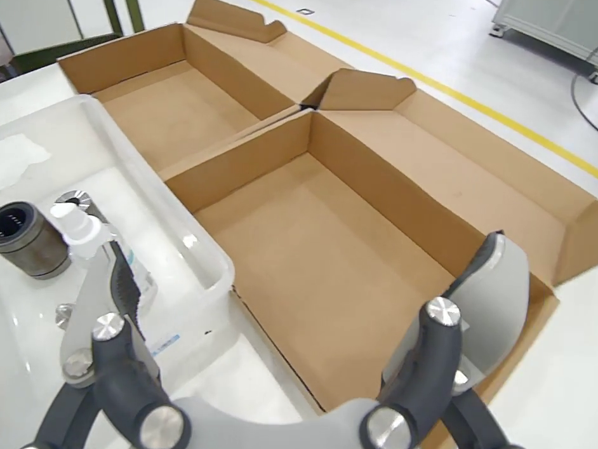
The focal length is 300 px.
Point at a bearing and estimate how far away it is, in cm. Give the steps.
Location: (23, 238)
Edge pixels: (11, 262), (46, 219)
Size in the image = sqrt((46 - 11)^2 + (262 - 219)^2) = 55 px
Physical size ≈ 5.1 cm
Distance = focal length * physical size / size in the image = 300 * 5.1 / 55 = 27.8 cm
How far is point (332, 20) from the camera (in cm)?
222.3
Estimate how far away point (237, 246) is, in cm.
34.3
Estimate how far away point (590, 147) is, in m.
1.515
